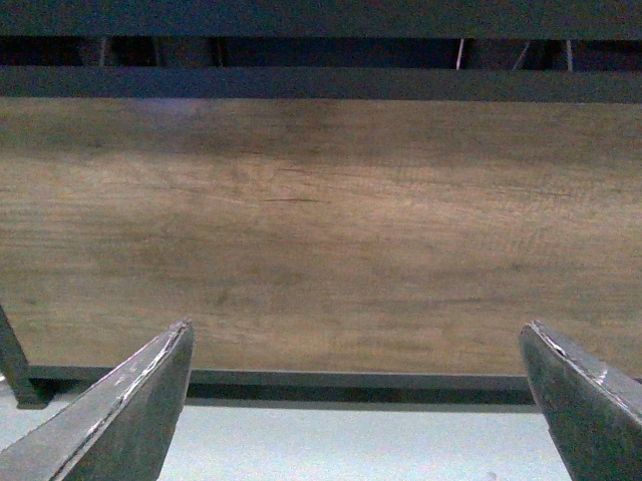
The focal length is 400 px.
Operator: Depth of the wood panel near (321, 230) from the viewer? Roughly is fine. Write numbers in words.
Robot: Four hundred seventy-six millimetres.
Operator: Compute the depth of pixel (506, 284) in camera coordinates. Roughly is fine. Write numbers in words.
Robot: Five hundred eleven millimetres.
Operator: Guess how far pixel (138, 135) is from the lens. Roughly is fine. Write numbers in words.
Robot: Four hundred twenty-two millimetres.
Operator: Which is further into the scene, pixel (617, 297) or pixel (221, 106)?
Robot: Pixel (617, 297).
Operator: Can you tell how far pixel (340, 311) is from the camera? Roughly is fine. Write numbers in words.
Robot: Five hundred fifty millimetres.
